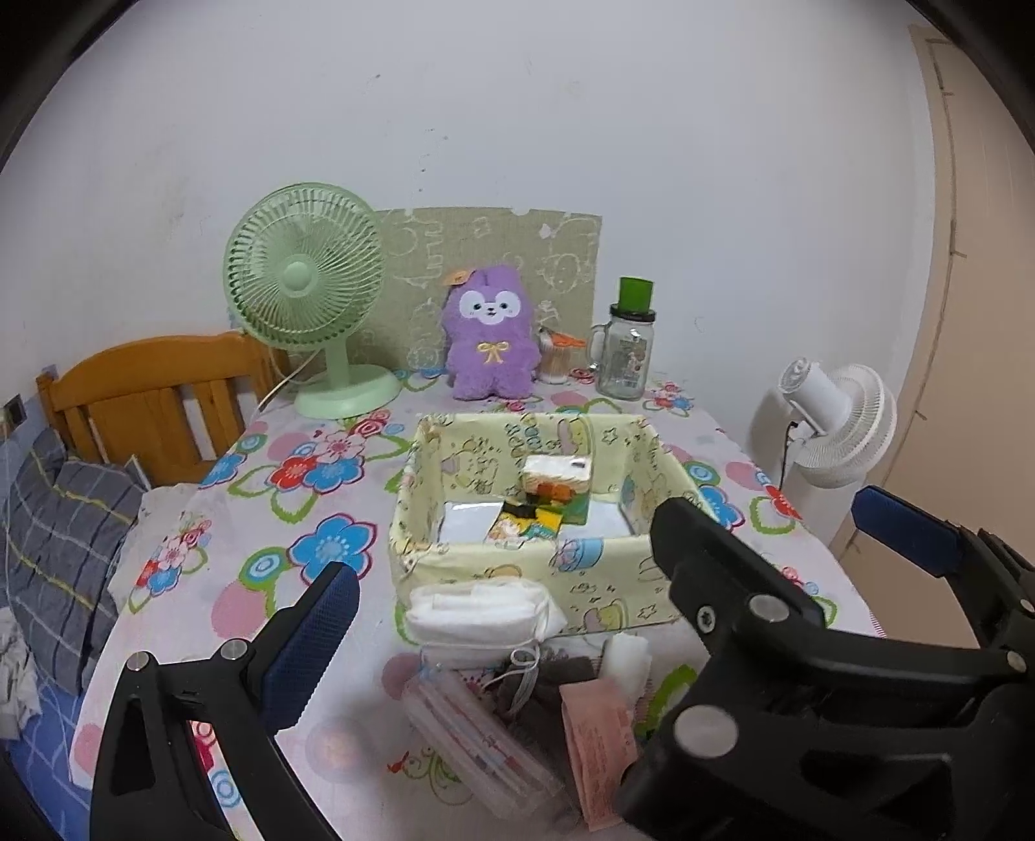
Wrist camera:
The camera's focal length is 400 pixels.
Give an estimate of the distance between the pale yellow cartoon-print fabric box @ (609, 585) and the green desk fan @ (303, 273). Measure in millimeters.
Roughly 433 mm.

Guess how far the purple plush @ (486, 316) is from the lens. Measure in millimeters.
Somewhere near 553 mm.

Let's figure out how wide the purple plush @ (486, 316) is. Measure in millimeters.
Just about 121 mm.

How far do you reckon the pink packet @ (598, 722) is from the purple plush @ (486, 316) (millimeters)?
Approximately 517 mm.

